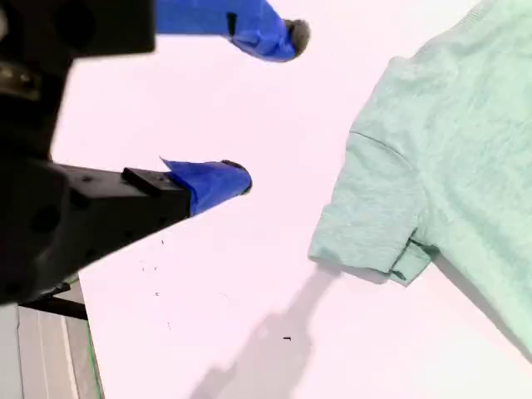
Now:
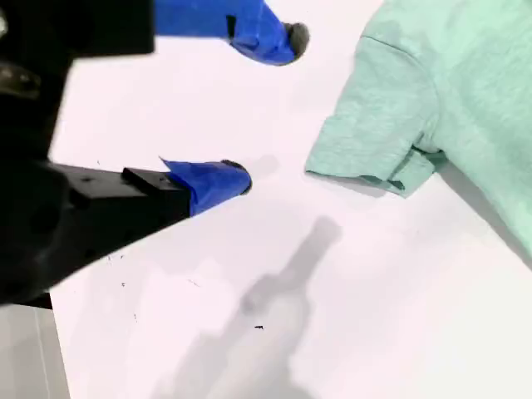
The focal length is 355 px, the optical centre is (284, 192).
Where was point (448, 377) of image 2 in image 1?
[466, 365]
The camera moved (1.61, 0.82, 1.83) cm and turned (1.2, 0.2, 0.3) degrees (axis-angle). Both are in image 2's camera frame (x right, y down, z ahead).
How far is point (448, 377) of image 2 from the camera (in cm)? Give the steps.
Same point in image 1: (466, 365)
Lens distortion: too large to triangulate
Depth by eye ≈ 13.3 cm
